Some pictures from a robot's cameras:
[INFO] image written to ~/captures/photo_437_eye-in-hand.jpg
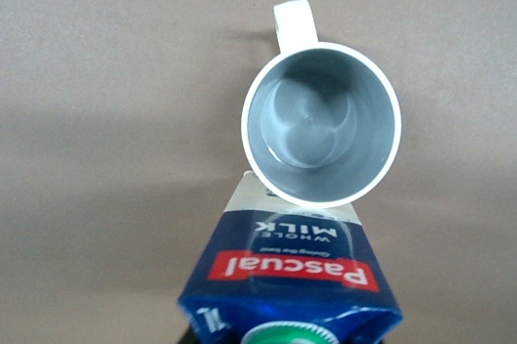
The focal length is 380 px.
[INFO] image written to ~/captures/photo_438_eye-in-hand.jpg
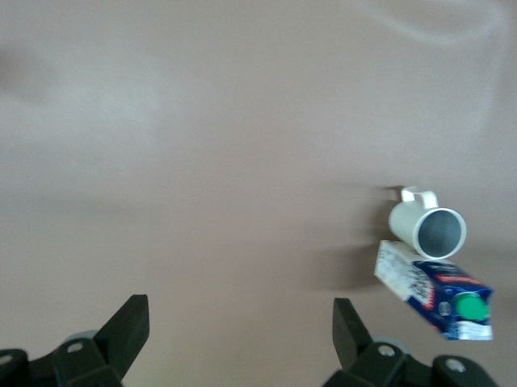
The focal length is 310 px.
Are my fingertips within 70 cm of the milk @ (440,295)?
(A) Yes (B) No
A
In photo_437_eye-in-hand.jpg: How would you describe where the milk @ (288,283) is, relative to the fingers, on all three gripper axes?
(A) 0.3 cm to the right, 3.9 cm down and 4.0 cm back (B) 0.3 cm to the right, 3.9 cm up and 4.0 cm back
B
